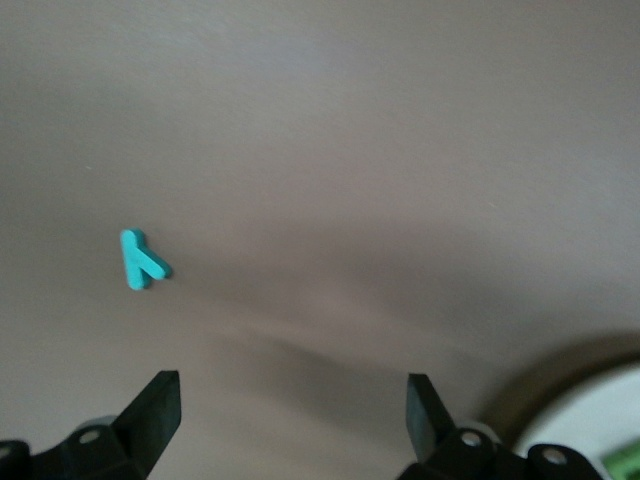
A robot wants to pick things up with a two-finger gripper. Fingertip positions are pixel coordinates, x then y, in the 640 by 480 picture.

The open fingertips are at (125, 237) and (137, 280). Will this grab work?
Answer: No

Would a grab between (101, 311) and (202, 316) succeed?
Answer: No

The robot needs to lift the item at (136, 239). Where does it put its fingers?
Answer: [[92, 259], [208, 268]]

